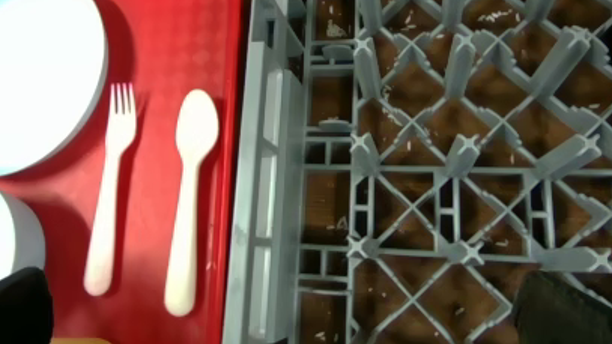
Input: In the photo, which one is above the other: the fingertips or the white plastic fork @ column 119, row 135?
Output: the white plastic fork @ column 119, row 135
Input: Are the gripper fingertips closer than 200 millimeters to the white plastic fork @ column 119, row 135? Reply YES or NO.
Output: NO
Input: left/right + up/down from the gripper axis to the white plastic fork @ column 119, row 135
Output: 130 millimeters left, 102 millimeters down
